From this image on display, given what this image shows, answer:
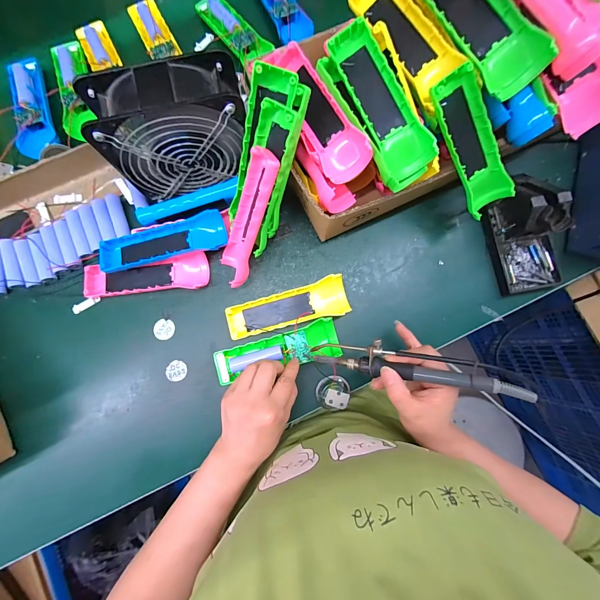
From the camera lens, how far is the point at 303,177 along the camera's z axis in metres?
0.336

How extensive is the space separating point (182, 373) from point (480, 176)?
43.8 centimetres

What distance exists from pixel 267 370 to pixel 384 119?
0.948 feet

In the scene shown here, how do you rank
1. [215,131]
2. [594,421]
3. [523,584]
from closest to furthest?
[523,584] < [215,131] < [594,421]

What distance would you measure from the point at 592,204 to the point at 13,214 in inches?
30.03

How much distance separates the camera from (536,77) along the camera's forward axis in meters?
0.268

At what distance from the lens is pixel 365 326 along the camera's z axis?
15.21 inches

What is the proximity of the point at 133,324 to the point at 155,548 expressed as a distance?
0.244 meters

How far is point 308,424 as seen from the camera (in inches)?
13.87

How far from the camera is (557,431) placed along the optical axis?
32.96 inches

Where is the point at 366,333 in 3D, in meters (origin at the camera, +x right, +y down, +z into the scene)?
(0.092, 0.047, 0.387)

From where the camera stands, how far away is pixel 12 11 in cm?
51.8

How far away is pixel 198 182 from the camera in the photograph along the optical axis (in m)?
0.356

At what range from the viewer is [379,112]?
0.297 m

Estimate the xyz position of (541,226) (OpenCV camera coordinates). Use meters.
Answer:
(0.285, -0.087, 0.332)

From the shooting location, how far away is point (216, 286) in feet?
1.250

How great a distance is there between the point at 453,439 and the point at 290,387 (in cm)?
17.1

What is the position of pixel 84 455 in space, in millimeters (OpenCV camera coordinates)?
(-277, 200, 362)

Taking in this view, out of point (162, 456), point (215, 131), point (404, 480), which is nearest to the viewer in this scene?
point (404, 480)

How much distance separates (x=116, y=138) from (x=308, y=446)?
347 mm

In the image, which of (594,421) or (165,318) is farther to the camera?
(594,421)

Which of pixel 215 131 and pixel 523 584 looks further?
pixel 215 131

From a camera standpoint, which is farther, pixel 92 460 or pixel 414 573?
pixel 92 460
